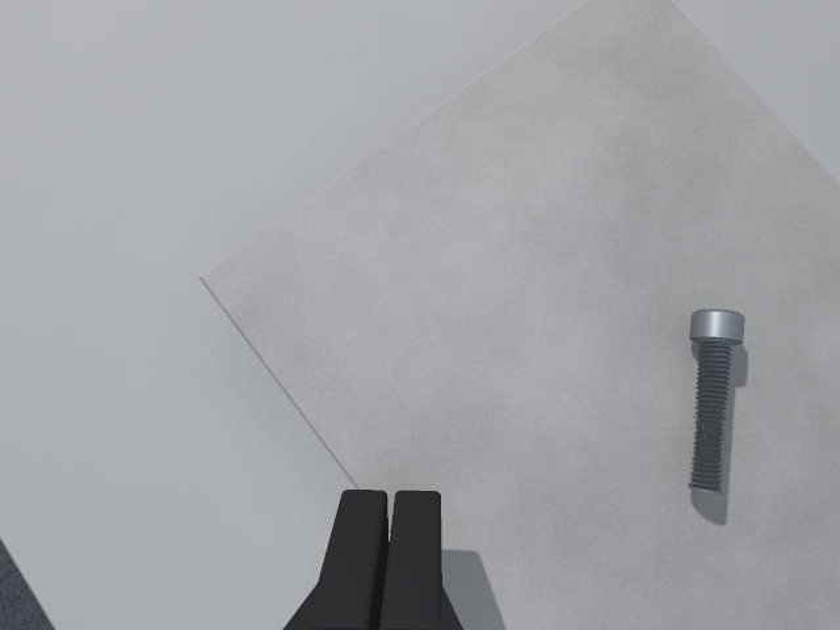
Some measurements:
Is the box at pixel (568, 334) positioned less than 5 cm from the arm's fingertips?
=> no
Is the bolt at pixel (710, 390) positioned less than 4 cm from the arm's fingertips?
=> no
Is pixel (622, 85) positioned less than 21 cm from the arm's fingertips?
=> yes
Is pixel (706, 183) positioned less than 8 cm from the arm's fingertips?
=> no
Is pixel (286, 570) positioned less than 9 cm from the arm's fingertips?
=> yes
